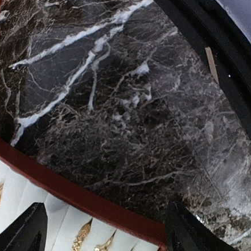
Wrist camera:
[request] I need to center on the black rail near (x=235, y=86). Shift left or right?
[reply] right
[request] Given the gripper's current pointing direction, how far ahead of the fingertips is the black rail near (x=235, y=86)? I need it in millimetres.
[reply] roughly 56 mm
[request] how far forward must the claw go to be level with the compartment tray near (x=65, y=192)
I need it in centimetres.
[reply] roughly 1.3 cm
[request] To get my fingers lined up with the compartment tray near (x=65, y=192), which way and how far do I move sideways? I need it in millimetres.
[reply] left by 23 mm
